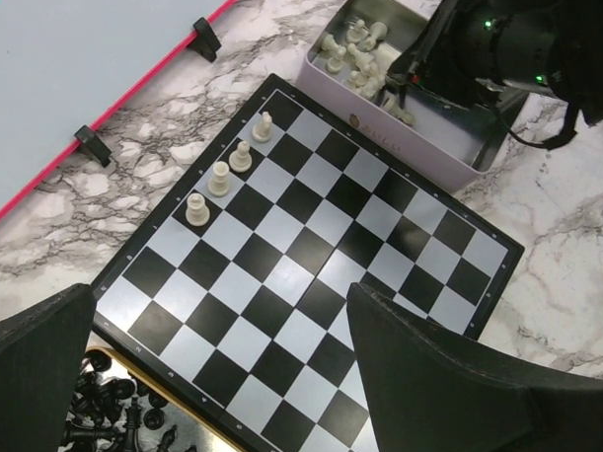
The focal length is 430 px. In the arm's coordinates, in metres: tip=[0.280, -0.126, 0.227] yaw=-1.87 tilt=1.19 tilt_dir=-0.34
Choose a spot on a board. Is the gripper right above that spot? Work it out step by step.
Board: pixel (219, 293)
Where the gripper would land: (206, 340)
Gap right in the picture ≈ 0.010 m
Gap up in the picture ≈ 0.036 m
Picture right, in the arm's axes = (cos(yaw), sin(yaw)) = (cos(-1.87), sin(-1.87)) = (-0.295, -0.956)
Picture up, in the arm's axes = (-sin(yaw), cos(yaw)) = (0.956, -0.295)
Move = gap right · picture right + gap up · picture up = 0.010 · (-0.295, -0.956) + 0.036 · (0.956, -0.295) = (0.031, -0.020) m
Target = tip + move = (0.280, -0.126) + (0.031, -0.020) = (0.311, -0.146) m
Length of the move = √(0.031² + (-0.020)²) = 0.037 m
Lined up (within 0.02 m)? 0.037 ≥ 0.02, so no
